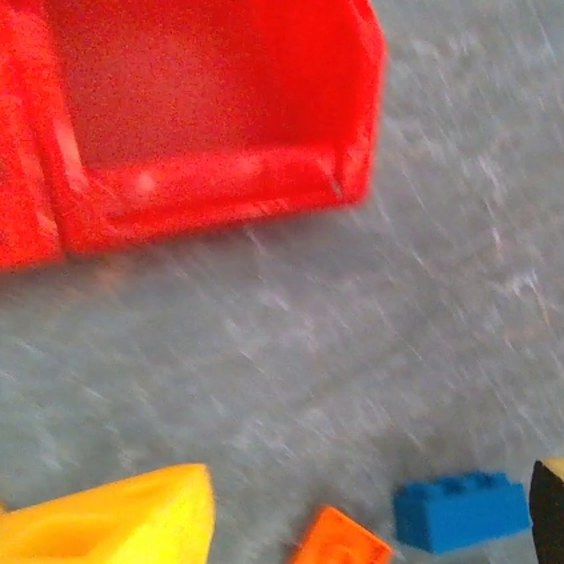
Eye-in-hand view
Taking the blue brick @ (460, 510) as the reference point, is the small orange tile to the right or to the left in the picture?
left
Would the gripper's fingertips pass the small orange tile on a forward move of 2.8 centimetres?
no
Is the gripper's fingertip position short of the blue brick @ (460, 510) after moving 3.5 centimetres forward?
yes
